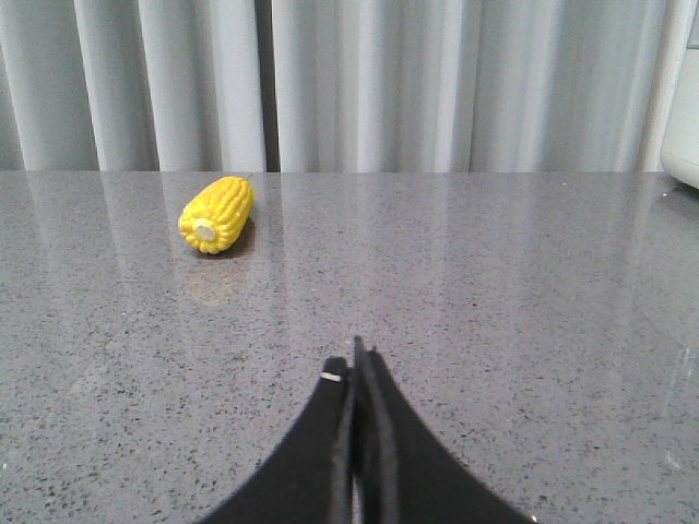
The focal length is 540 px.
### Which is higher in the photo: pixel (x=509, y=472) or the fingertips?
the fingertips

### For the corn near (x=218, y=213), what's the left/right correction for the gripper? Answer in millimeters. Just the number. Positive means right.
-114

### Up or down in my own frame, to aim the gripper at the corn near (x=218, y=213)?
down

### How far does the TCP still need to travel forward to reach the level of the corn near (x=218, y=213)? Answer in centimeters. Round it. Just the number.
34

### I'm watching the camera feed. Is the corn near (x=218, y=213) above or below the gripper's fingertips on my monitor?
above

